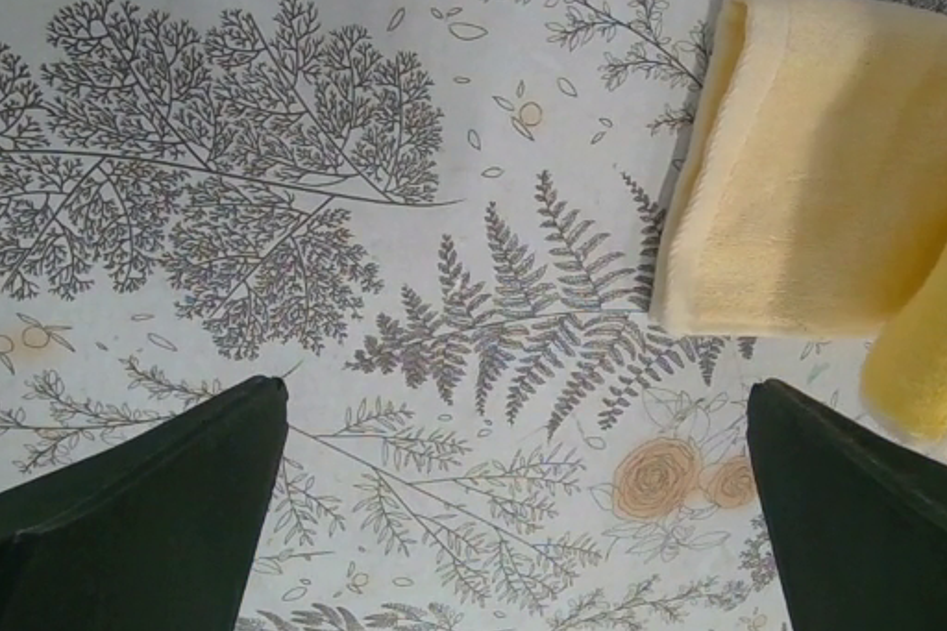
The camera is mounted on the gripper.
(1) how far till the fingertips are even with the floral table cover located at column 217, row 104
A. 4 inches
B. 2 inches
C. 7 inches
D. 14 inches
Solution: A.
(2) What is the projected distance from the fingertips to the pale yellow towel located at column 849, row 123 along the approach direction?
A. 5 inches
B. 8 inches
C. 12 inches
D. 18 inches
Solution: A.
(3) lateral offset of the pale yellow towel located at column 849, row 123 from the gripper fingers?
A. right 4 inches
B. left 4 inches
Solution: A.
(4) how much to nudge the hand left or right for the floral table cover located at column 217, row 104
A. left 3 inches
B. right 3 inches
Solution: A.
